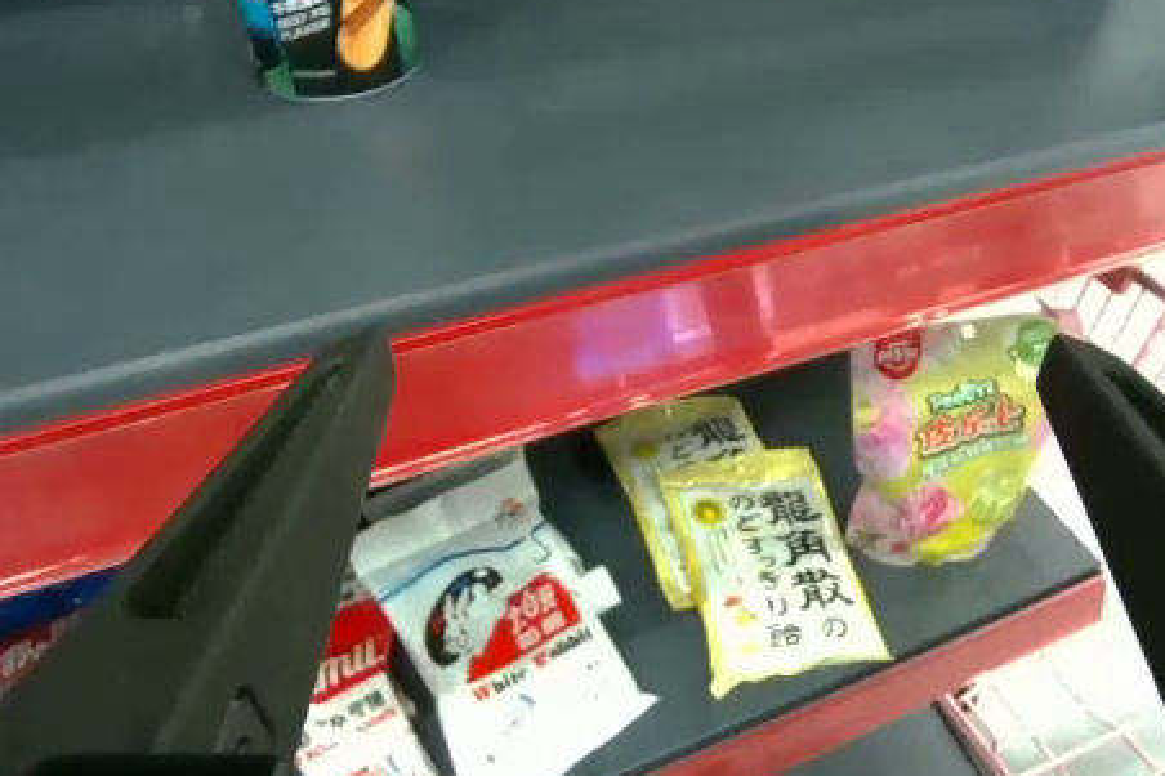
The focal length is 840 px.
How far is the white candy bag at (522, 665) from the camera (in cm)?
58.9
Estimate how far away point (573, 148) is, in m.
0.301
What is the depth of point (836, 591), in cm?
62.5
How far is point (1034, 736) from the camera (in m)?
0.953
